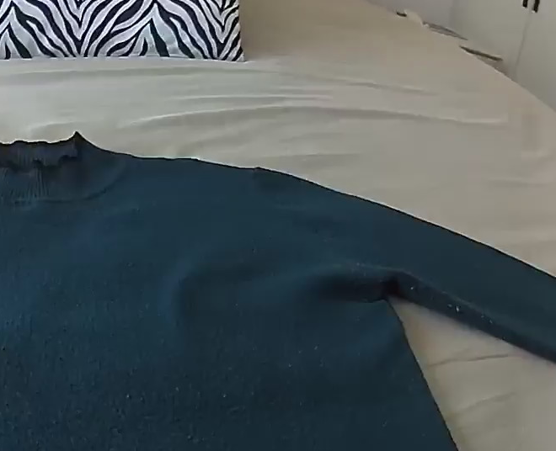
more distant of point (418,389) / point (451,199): point (451,199)
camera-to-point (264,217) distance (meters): 0.42
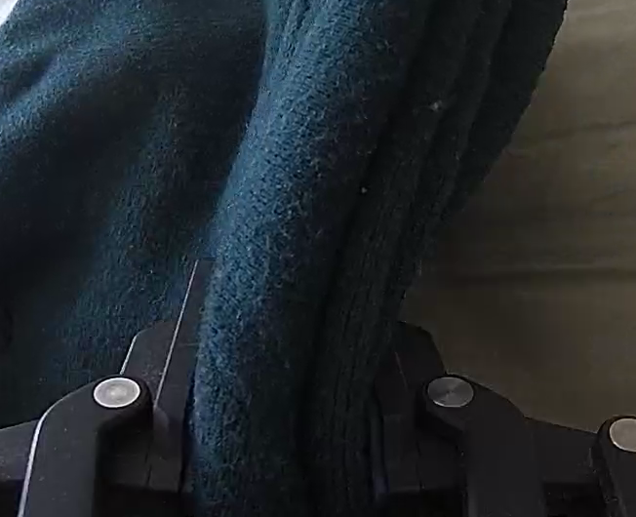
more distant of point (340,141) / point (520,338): point (520,338)
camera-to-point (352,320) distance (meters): 0.09
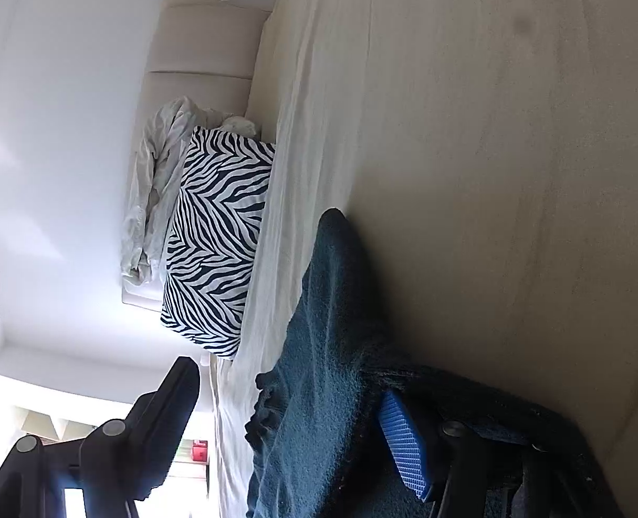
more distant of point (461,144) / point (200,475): point (200,475)
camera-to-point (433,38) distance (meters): 0.14
